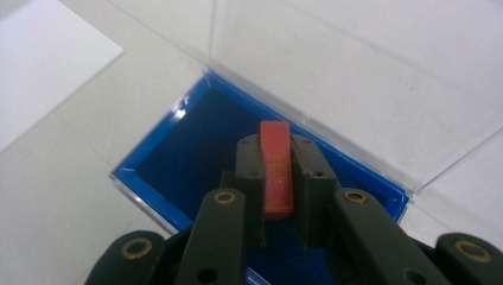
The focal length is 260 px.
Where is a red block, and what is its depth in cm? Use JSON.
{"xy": [274, 130], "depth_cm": 10.5}
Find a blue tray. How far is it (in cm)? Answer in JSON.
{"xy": [170, 170], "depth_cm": 13.7}
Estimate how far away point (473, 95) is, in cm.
16.5
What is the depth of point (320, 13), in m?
0.197
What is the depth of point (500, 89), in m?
0.167
